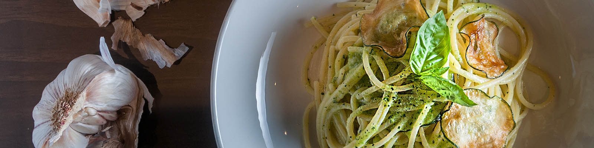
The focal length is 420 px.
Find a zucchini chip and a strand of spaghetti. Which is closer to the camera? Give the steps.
Zucchini chip: pixel (483, 48), depth ≈ 21.2 cm
Strand of spaghetti: pixel (326, 49), depth ≈ 24.3 cm
Compare the depths: 21.2 < 24.3
Answer: zucchini chip
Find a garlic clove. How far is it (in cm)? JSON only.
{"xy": [111, 90], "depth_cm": 25.3}
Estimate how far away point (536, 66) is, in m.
0.230
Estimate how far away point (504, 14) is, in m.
0.221
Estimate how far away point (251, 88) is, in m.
0.239
